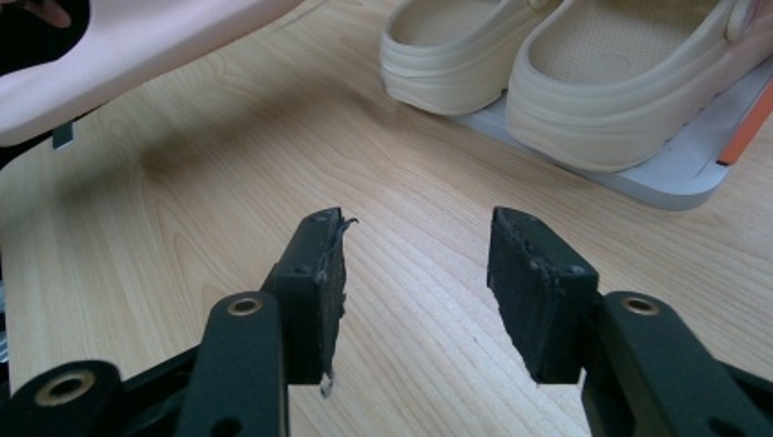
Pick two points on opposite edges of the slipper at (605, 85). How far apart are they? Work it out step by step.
True size ≈ 12.6 cm
Edge pixels: (509, 85), (730, 85)
Apparent size = 730 - 509 = 221 px
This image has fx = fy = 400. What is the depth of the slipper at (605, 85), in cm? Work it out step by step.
Distance from the camera = focal length × true size / apparent size = 400 × 12.6 / 221 = 22.8 cm
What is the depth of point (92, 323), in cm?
25.5
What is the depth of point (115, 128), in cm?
39.8
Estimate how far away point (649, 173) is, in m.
0.207
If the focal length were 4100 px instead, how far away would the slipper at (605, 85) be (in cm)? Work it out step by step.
Distance from the camera = focal length × true size / apparent size = 4100 × 12.6 / 221 = 233.8 cm
